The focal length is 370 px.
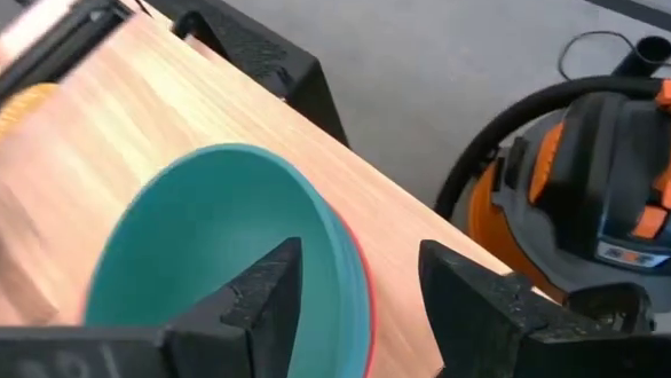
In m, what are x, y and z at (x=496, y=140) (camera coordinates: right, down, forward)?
(0.436, -0.132, 1.016)

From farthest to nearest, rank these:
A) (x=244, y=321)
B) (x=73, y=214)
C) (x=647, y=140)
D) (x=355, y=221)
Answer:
(x=647, y=140), (x=73, y=214), (x=355, y=221), (x=244, y=321)

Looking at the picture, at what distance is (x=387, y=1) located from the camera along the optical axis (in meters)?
1.594

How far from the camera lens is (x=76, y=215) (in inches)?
11.46

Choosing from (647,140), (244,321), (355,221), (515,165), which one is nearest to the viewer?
(244,321)

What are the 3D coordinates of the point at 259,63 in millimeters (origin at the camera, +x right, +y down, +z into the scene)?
(-176, -289, 853)

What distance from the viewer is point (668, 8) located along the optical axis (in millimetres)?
1414

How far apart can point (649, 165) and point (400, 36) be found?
3.608ft

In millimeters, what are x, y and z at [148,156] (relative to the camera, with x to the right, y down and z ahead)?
(-154, -27, 300)

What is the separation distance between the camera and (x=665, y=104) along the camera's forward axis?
2.156ft

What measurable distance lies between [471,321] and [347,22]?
1.679 meters

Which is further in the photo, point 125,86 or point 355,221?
point 125,86

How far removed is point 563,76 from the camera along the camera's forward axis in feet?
4.500

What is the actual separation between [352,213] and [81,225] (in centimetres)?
21.5

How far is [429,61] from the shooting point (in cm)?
146.4

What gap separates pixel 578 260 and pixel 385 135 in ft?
2.577

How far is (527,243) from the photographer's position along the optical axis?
2.488 ft

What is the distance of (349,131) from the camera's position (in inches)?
55.07

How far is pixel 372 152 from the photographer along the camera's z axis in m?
1.354

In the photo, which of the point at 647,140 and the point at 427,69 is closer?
the point at 647,140

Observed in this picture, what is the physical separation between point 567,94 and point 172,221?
3.016 feet

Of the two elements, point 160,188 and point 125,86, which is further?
point 125,86

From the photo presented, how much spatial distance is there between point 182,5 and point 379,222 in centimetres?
90.6
